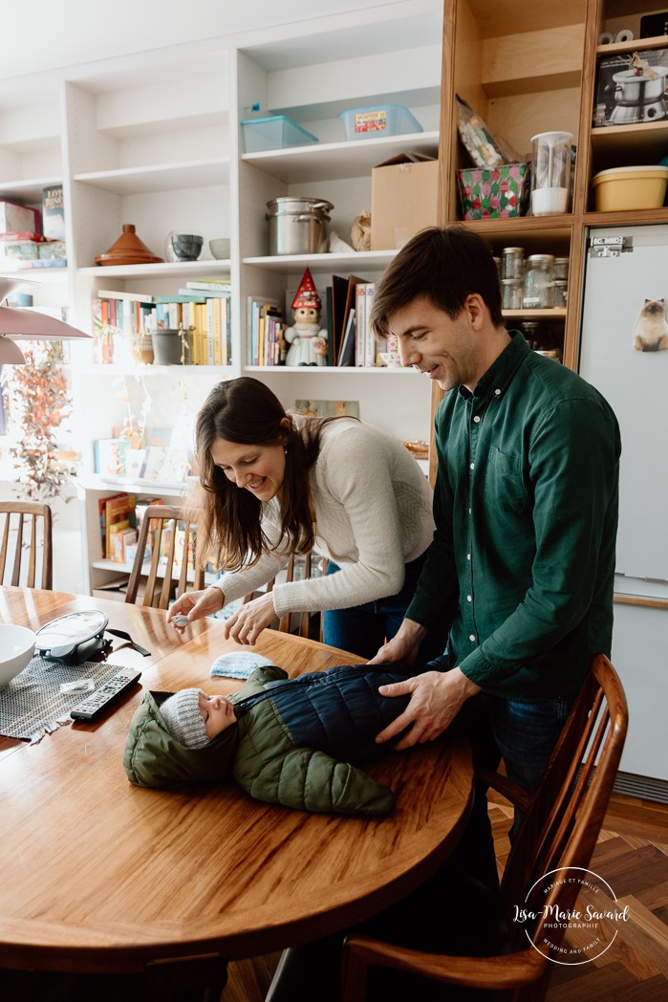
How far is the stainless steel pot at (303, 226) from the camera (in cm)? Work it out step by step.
Edge pixels: (266, 209), (333, 209)
Real size ≈ 26.7 cm
Size in pixels = 333 − 266 = 67 px
Focal length ≈ 690 px
Depth = focal length × real size / size in pixels = 690 × 26.7 / 67 = 275.0 cm
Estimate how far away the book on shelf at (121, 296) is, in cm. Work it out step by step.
Edge pixels: (97, 293), (152, 299)
Real size ≈ 26.0 cm
Size in pixels = √((152 − 97)² + (299 − 293)²) = 55 px
Depth = focal length × real size / size in pixels = 690 × 26.0 / 55 = 326.2 cm
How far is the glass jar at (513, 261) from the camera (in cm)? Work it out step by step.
Edge pixels: (512, 247), (512, 280)
Real size ≈ 11.1 cm
Size in pixels = 280 − 247 = 33 px
Depth = focal length × real size / size in pixels = 690 × 11.1 / 33 = 232.1 cm
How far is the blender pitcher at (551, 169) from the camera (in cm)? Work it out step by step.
Edge pixels: (552, 131), (550, 215)
Real size ≈ 26.8 cm
Size in pixels = √((552 − 550)² + (215 − 131)²) = 84 px
Depth = focal length × real size / size in pixels = 690 × 26.8 / 84 = 220.1 cm
